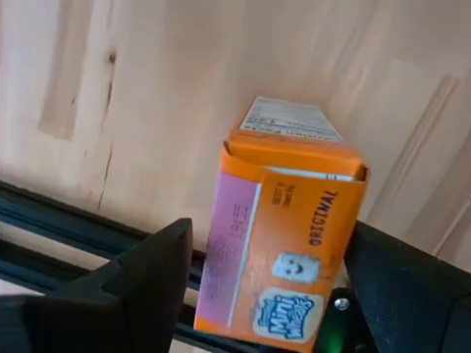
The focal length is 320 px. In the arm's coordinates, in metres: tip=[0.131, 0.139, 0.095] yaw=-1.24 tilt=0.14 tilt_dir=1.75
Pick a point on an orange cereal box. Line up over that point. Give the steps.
Orange cereal box: pixel (285, 265)
Spot straight below the gripper: (271, 234)
Error right in the picture ≈ 0.005 m
Error up in the picture ≈ 0.000 m
Picture right, in the arm's axes = (cos(yaw), sin(yaw)) = (cos(-1.24), sin(-1.24)) = (0.325, -0.946)
Picture up, in the arm's axes = (-sin(yaw), cos(yaw)) = (0.946, 0.325)
Move = error right × picture right + error up × picture up = 0.005 × (0.325, -0.946) + 0.000 × (0.946, 0.325) = (0.002, -0.005) m
Goal = tip + move = (0.131, 0.139) + (0.002, -0.005) = (0.133, 0.134) m
Length of the move = √(0.002² + (-0.005)²) = 0.005 m
Already lined up (within 0.02 m)? 0.005 < 0.02, so yes
